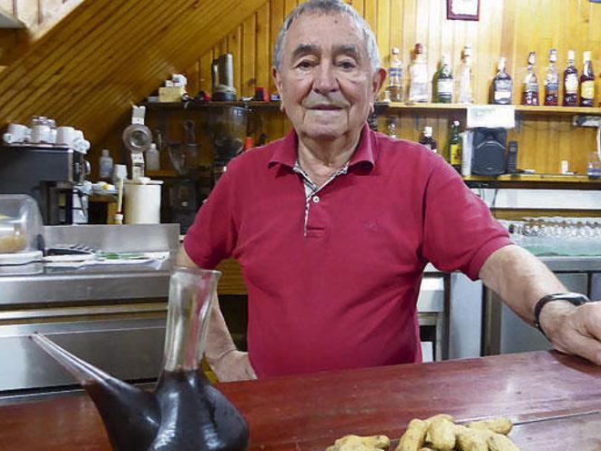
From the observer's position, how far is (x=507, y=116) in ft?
11.0

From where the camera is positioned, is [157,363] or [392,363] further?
[157,363]

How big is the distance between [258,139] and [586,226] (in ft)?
6.76

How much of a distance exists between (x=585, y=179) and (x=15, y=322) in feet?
10.8

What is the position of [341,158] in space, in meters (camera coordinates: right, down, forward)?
(0.11, -0.18, 1.47)

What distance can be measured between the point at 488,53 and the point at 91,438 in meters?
3.56

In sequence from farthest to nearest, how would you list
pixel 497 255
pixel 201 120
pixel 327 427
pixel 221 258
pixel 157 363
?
pixel 201 120
pixel 157 363
pixel 221 258
pixel 497 255
pixel 327 427

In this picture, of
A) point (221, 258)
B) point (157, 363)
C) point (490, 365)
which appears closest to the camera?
point (490, 365)

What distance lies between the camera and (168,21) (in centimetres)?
279

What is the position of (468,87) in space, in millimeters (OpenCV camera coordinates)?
(1104, -903, 3476)

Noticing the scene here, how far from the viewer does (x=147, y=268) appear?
78.3 inches

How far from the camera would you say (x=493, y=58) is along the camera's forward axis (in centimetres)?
356

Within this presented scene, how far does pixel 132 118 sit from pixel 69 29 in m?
0.97

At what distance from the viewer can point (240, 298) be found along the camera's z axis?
11.2 feet

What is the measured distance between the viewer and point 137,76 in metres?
3.08

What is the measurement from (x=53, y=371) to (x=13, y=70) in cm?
116

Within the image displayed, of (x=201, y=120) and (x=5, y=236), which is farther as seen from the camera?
(x=201, y=120)

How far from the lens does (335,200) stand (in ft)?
4.56

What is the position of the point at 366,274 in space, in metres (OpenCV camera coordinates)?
(0.16, 0.12, 1.33)

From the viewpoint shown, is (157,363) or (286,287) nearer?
(286,287)

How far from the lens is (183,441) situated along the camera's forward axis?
20.7 inches

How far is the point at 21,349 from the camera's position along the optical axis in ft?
5.81

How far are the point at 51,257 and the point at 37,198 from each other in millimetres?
315
